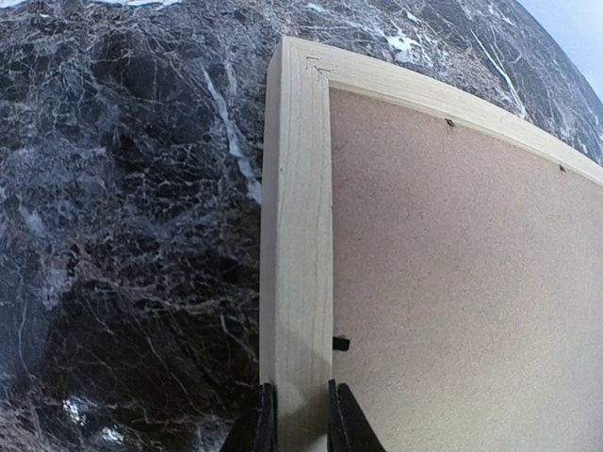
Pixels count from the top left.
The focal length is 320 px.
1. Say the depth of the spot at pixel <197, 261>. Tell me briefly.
The spot at pixel <197, 261> is at a depth of 11.1 centimetres.
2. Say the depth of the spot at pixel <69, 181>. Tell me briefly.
The spot at pixel <69, 181> is at a depth of 10.0 centimetres.
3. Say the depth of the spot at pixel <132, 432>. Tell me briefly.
The spot at pixel <132, 432> is at a depth of 9.3 centimetres.
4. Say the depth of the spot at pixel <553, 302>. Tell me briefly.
The spot at pixel <553, 302> is at a depth of 16.1 centimetres.
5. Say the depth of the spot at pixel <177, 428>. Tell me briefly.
The spot at pixel <177, 428> is at a depth of 9.8 centimetres.
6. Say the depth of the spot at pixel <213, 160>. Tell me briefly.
The spot at pixel <213, 160> is at a depth of 11.9 centimetres.
